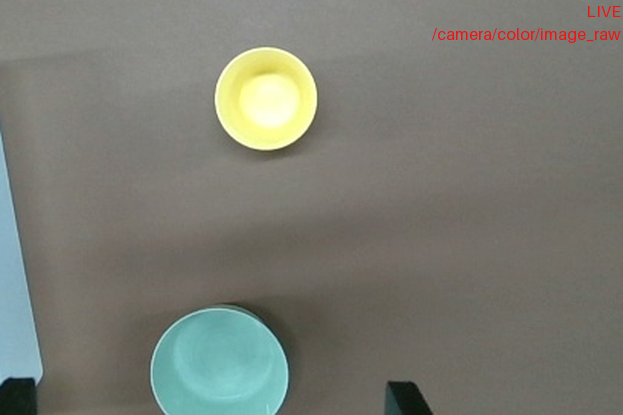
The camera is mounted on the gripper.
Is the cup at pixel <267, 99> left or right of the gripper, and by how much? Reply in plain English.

I'd say 0.023 m right.

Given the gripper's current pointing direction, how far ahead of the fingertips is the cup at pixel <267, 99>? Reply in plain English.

0.346 m.

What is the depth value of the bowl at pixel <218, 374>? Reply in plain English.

Its depth is about 0.553 m.

